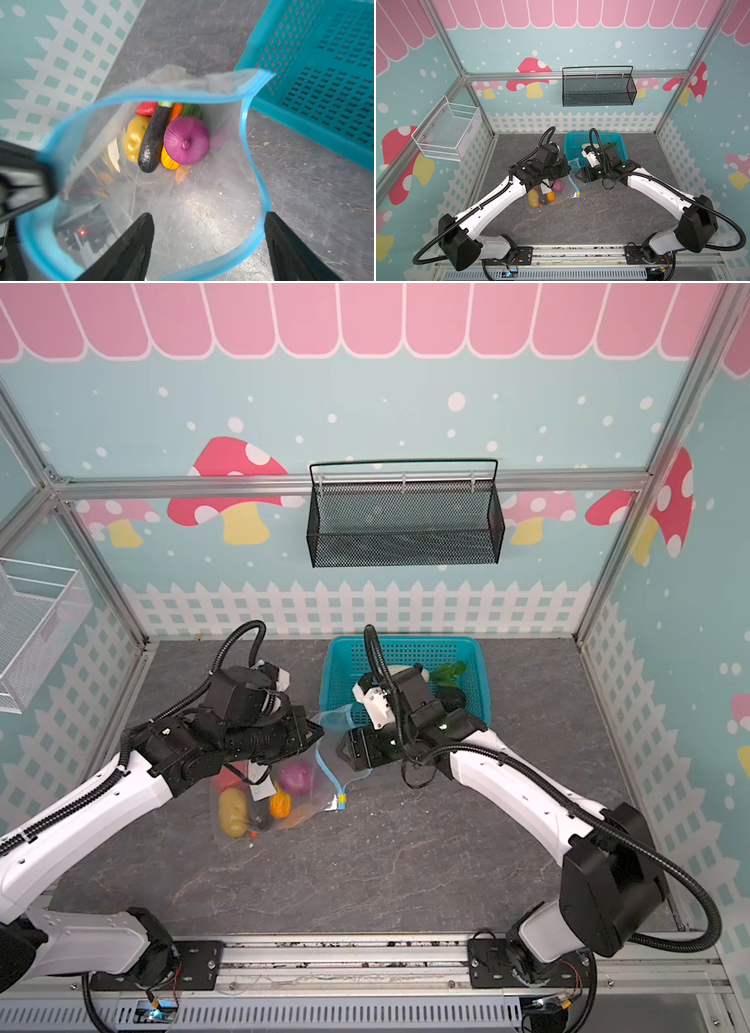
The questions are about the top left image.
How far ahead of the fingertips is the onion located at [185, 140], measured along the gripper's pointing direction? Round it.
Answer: About 14 cm.
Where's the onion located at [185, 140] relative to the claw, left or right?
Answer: Left.
